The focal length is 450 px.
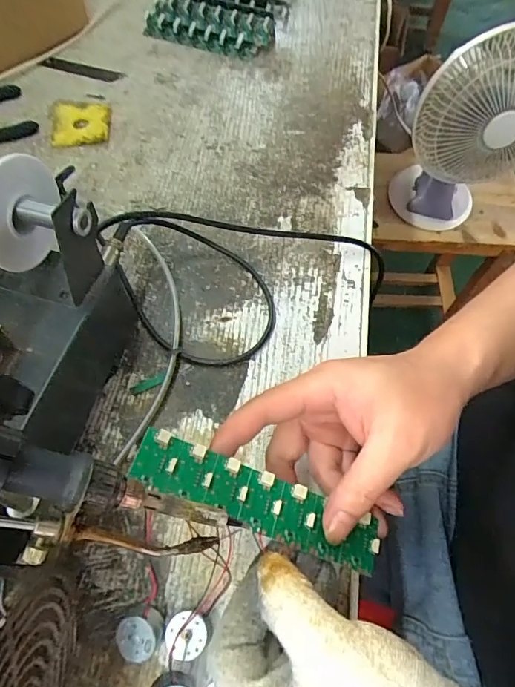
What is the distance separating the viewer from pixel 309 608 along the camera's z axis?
0.602ft

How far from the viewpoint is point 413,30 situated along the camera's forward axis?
1358 mm

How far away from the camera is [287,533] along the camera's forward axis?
23.5 centimetres

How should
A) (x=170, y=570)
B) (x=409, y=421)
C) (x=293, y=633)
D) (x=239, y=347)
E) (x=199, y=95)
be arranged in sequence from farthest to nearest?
1. (x=199, y=95)
2. (x=239, y=347)
3. (x=170, y=570)
4. (x=409, y=421)
5. (x=293, y=633)

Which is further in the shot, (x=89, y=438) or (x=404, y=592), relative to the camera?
(x=404, y=592)

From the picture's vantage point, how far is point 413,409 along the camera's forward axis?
236 mm

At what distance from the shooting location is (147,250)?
38.4 cm

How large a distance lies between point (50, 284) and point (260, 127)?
284 millimetres

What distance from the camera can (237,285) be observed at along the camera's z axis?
0.370 metres

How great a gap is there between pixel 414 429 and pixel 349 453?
57mm

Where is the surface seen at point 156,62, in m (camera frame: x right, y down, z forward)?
(-0.111, -0.310, 0.498)

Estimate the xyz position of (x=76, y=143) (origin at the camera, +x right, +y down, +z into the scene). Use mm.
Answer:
(-177, -195, 439)

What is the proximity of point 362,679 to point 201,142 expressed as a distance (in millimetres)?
436

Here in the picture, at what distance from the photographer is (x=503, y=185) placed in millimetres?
841

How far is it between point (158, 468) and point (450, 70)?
0.610m

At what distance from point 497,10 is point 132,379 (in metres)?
2.000

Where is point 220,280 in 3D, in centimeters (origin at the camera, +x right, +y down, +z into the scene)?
(-3.1, -5.2, 37.3)

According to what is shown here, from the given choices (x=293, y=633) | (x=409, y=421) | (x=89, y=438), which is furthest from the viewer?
(x=89, y=438)

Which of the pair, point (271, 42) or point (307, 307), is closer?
point (307, 307)

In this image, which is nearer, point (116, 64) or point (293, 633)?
point (293, 633)

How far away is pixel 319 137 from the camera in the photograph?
17.52 inches

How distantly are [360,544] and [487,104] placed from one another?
0.613 m

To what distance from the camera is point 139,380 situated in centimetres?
33.1
